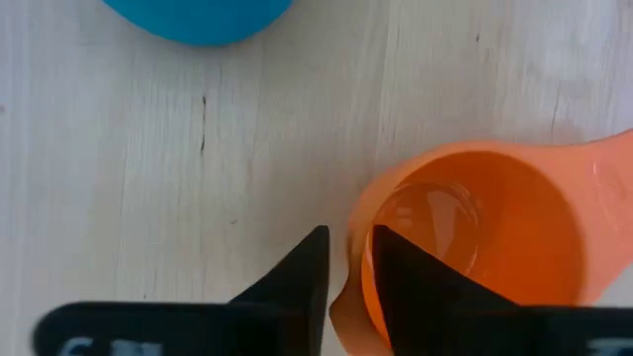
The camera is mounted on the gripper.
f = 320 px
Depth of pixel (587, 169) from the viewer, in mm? That's 92 mm.
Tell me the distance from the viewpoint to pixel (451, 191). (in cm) 11.6 cm, roughly.
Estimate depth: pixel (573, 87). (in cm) Close to 13.4 cm.
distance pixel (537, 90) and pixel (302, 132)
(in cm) Around 10.0 cm.
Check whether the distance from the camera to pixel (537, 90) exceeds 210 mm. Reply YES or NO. NO.
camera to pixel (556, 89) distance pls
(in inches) Roughly 5.2 in from the viewpoint.
